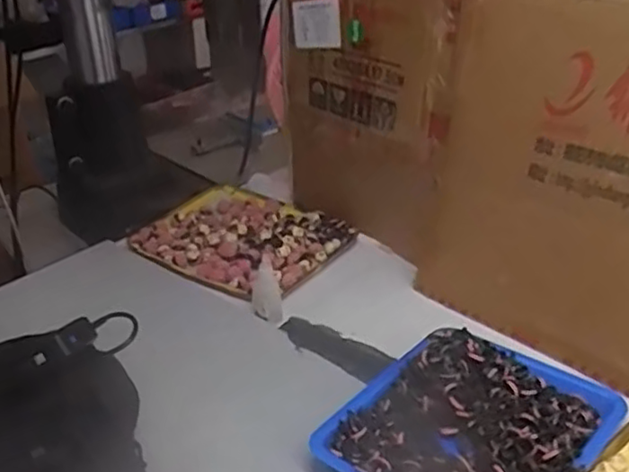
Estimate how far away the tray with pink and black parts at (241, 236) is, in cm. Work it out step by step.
Edge pixels: (127, 242), (356, 233)
Actual span ≈ 29.6 cm
Span in the image = √((356 − 127)² + (242 − 233)²) = 229 px
Focal length ≈ 660 px
Distance from the camera = focal length × actual span / span in the image = 660 × 29.6 / 229 = 85.3 cm
